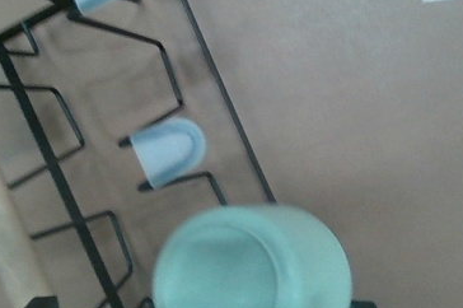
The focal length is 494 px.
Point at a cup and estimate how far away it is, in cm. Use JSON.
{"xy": [251, 289], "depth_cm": 19.8}
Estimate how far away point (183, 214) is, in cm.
33.2
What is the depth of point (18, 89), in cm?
32.8
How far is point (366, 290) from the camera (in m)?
0.32
